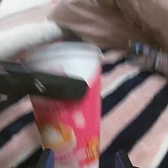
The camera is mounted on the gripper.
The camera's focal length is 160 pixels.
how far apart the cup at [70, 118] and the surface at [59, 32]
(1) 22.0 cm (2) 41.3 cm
2
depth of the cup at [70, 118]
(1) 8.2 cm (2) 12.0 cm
2
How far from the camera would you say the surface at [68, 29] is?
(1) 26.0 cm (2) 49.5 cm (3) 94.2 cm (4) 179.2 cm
2
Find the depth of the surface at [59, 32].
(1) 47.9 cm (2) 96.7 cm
1
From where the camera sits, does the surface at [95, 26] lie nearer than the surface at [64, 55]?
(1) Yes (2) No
2
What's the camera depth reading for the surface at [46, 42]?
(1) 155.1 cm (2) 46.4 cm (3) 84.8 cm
2
